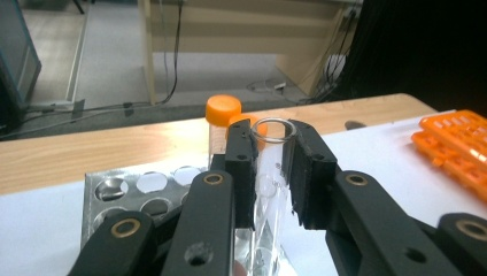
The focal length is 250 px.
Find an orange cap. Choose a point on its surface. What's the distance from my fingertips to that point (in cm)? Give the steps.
Where the fingertips would meet: at (265, 142), depth ≈ 11.2 cm
Orange cap: at (224, 106), depth ≈ 14.6 cm
Ahead = object depth - fingertip depth = 14.6 - 11.2 = 3.4 cm
Right of the fingertips ≈ -2.1 cm
Down from the fingertips ≈ -2.0 cm
Straight-line distance = sqrt(ahead^2 + right^2 + down^2) = sqrt(3.4^2 + (-2.1)^2 + (-2.0)^2) = 4.5 cm
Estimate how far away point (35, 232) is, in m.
0.194
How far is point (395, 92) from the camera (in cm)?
127.3
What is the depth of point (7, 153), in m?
0.273
